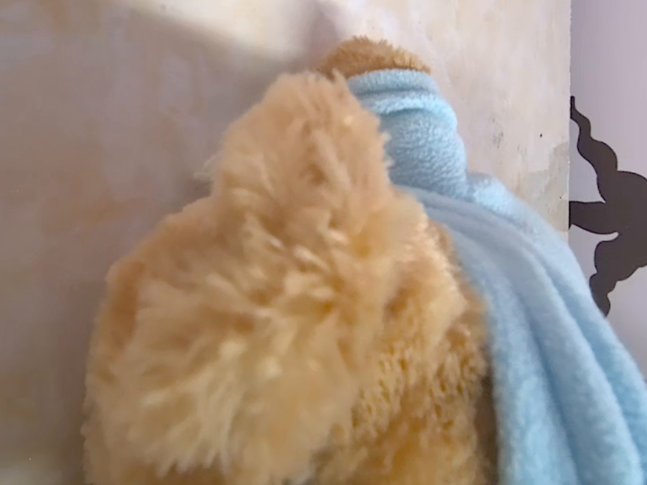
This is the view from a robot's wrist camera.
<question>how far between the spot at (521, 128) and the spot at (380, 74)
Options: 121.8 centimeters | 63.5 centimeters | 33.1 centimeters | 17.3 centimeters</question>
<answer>33.1 centimeters</answer>
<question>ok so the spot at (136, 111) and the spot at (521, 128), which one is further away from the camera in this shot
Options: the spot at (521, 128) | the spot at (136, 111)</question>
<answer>the spot at (521, 128)</answer>
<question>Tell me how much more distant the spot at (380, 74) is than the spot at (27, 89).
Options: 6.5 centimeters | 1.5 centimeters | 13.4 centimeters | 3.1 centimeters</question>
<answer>6.5 centimeters</answer>
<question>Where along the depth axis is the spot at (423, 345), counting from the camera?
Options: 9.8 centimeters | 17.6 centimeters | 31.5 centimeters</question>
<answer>9.8 centimeters</answer>
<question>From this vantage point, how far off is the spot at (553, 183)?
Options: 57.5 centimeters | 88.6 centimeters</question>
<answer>57.5 centimeters</answer>
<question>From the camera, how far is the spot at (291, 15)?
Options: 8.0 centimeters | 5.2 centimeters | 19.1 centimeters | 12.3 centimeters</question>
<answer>19.1 centimeters</answer>
